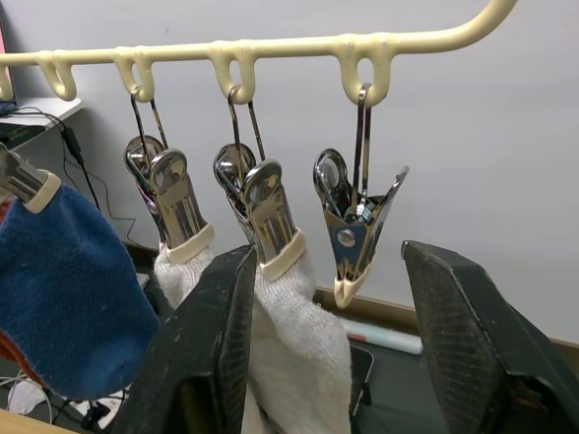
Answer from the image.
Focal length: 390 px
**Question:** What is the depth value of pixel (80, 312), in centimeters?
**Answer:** 22.8 centimeters.

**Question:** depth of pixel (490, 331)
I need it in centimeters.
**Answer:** 6.4 centimeters.

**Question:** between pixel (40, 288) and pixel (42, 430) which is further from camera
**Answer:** Pixel (42, 430).

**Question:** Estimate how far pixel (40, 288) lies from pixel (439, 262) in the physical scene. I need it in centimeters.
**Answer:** 21.0 centimeters.

